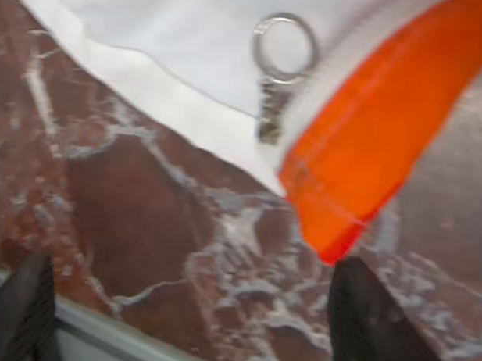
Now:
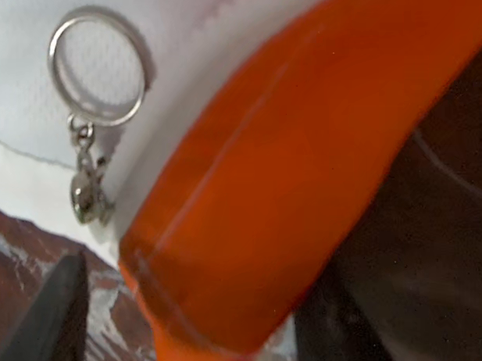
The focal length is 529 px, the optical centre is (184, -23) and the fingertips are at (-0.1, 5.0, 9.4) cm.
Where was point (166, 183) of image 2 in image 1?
[319, 123]
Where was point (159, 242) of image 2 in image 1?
[312, 158]
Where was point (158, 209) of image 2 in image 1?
[312, 140]
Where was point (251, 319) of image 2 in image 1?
[368, 199]
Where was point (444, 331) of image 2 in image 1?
out of view
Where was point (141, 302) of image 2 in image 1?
[289, 205]
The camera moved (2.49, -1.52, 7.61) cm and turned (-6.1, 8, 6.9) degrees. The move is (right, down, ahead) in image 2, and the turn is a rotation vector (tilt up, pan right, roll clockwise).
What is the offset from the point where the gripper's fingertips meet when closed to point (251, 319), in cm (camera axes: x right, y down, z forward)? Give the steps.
Same point in image 1: (368, 199)
Lens distortion: small
Without the rotation = (368, 199) rotated by (6.1, -8, -6.9) degrees = (304, 111)
Disparity in y = 111 - 319 = -208 px
Pixels from centre = 111 - (-23) = 134 px
Depth = (focal length · move down - pixels from centre · move ahead) / disparity = (529 · (-1.52) - 134 · 7.61) / (-208) = (-804.08 - 1019.74) / (-208) = -1823.82 / (-208) = 8.8 cm
Right of the camera ≈ 1.1 cm
Down from the camera ≈ 5.3 cm
Offset = (right, down, depth) - fingertips = (1.1, 5.3, 8.8) - (-0.1, 5.0, 9.4) = (1.2, 0.3, -0.6) cm
If I closed now, would that point be between the fingertips? yes
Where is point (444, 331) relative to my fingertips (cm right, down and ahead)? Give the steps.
Same point in image 1: out of view, so can't triangulate
Estimated depth ≈ 8.7 cm
Right of the camera ≈ 4.3 cm
Down from the camera ≈ 5.5 cm
Offset = (right, down, depth) - fingertips = (4.3, 5.5, 8.7) - (-0.1, 5.0, 9.4) = (4.4, 0.5, -0.7) cm
If I closed now, would that point be between the fingertips? maybe
